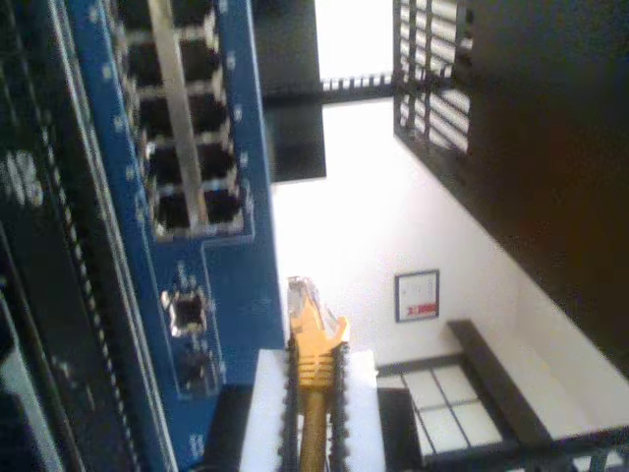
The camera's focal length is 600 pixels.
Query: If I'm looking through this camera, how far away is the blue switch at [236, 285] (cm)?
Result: Its depth is about 19.8 cm.
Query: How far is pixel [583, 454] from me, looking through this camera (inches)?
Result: Close to 11.2 in.
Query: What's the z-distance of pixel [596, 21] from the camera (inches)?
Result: It's 10.6 in away.
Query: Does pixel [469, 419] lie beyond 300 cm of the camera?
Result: Yes.
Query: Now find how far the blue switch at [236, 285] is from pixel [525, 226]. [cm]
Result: Somewhere around 21.8 cm.
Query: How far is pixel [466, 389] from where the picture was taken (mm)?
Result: It's about 4120 mm away.
